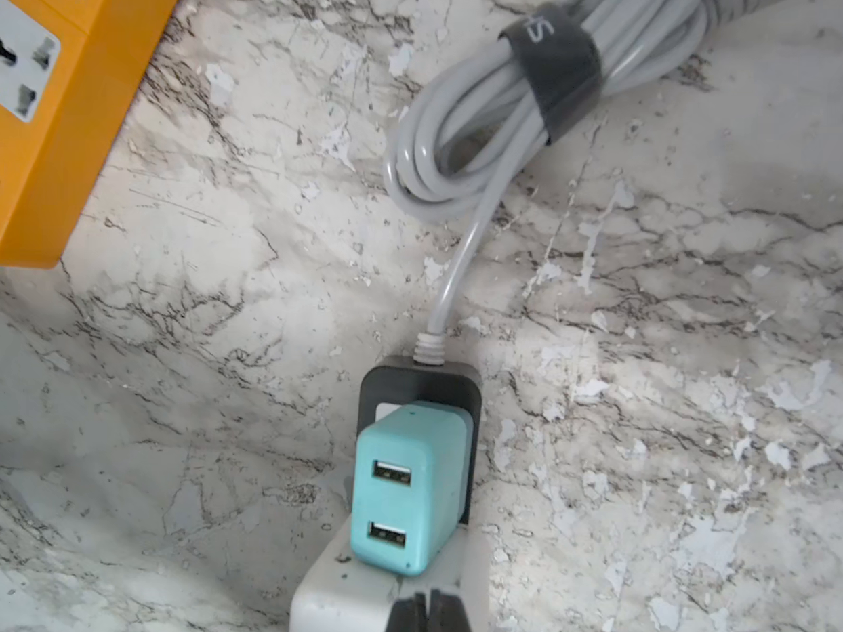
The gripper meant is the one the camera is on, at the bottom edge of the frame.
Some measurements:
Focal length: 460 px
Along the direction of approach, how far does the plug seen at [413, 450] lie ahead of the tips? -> Looks like 4.7 cm.
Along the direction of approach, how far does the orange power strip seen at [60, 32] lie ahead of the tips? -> Looks like 14.9 cm.
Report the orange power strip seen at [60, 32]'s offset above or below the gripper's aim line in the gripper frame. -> It's 11.9 cm up.
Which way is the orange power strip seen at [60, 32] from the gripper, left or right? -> Left, as far as I can tell.
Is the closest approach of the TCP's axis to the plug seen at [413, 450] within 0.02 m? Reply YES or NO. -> YES
